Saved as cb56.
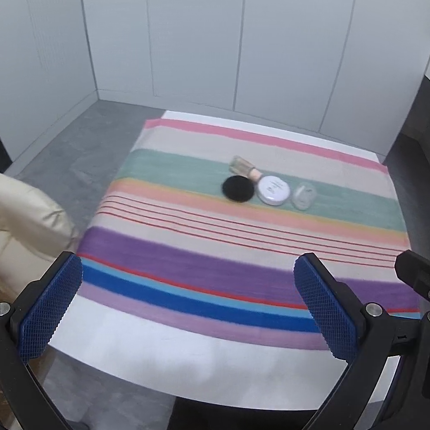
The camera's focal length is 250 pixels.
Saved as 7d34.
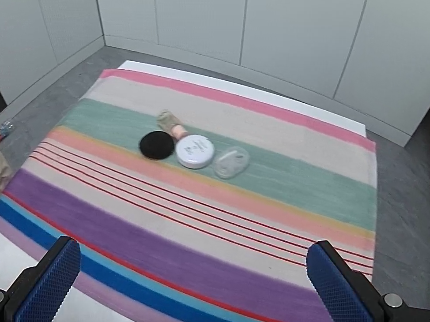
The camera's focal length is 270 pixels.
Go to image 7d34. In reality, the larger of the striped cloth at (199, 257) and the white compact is the striped cloth.
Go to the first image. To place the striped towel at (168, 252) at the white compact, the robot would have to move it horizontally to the right in the image.
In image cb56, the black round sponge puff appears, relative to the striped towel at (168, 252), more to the right.
